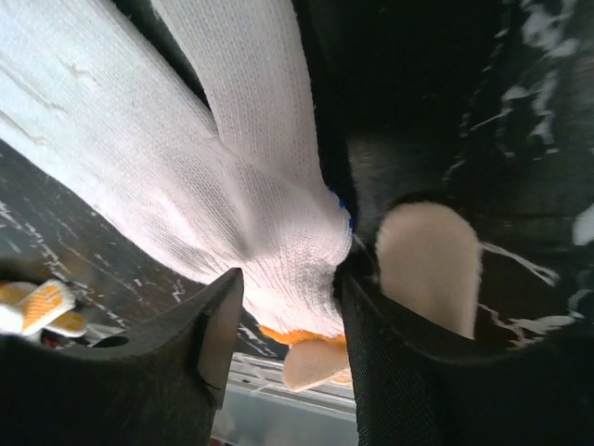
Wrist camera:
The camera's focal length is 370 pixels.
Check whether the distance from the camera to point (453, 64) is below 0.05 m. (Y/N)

N.

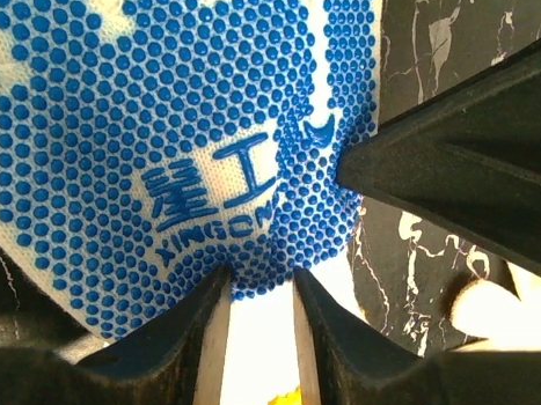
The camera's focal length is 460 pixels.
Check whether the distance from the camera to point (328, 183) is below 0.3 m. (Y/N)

Y.

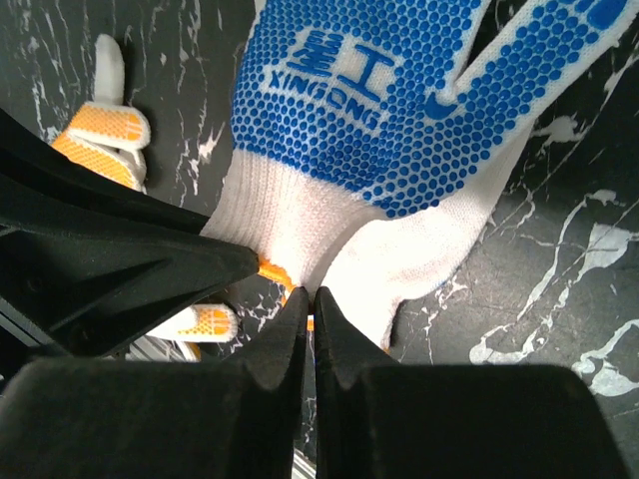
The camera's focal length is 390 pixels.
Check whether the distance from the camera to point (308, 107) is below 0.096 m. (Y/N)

N.

